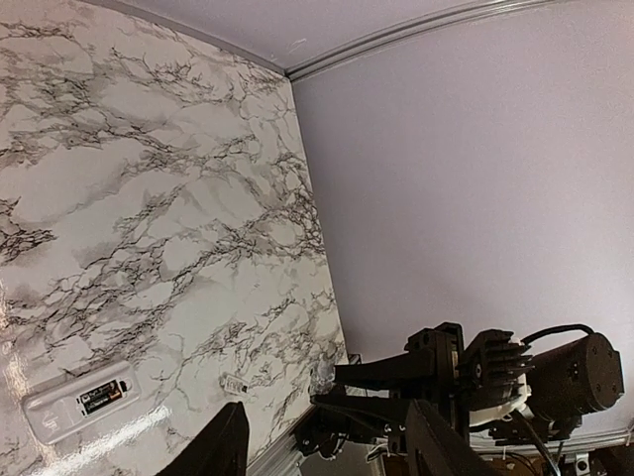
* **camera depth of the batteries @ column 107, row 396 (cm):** 27
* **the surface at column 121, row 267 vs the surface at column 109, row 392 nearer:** surface at column 109, row 392
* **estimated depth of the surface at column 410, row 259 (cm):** 72
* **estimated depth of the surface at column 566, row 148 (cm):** 53
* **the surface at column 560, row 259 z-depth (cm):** 57
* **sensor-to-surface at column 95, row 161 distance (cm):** 32
